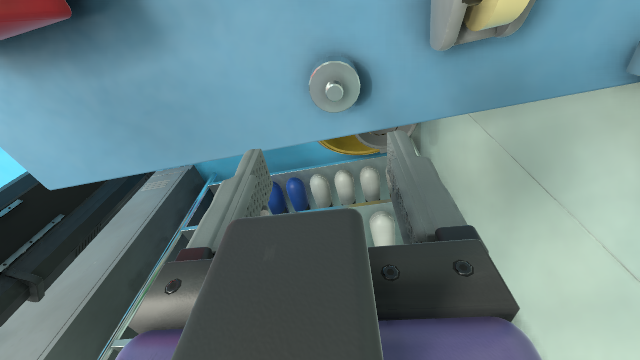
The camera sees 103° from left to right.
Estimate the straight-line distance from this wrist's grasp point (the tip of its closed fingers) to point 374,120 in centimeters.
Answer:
14.1

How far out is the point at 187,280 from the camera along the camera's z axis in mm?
74

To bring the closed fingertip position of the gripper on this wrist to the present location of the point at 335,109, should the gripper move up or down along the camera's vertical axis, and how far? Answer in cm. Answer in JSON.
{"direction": "up", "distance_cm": 5.6}

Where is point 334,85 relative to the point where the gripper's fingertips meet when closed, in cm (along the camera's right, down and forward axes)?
(0.9, -7.0, 6.5)

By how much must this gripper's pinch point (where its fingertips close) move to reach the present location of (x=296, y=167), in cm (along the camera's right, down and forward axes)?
(-12.9, -5.4, 120.5)

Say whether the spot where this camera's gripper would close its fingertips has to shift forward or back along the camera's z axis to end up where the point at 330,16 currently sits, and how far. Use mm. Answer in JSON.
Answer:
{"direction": "forward", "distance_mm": 62}

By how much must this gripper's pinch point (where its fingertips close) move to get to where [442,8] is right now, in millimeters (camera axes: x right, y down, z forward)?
(86, -113, 30)

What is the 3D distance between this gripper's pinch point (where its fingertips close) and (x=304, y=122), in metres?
0.135

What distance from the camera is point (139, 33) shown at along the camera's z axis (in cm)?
23.3

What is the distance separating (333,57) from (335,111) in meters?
0.048

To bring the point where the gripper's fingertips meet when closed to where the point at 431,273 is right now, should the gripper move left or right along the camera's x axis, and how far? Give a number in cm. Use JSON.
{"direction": "right", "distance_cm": 2.4}

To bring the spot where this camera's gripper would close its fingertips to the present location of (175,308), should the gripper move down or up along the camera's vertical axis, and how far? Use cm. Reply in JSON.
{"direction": "down", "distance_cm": 4.7}

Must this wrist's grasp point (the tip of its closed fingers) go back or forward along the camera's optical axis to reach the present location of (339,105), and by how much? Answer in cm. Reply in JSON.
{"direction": "forward", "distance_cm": 8.8}

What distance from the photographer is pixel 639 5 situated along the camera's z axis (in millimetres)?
207

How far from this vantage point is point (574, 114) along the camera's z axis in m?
0.340

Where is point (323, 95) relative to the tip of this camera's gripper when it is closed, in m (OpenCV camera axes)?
(0.000, -0.067, 0.082)

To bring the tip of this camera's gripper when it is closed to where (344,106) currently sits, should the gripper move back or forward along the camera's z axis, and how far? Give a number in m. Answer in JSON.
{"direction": "forward", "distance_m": 0.088}

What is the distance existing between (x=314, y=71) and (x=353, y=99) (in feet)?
0.145

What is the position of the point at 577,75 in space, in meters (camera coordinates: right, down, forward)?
(0.243, -0.099, 0.242)

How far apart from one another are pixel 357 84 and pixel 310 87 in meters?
0.043
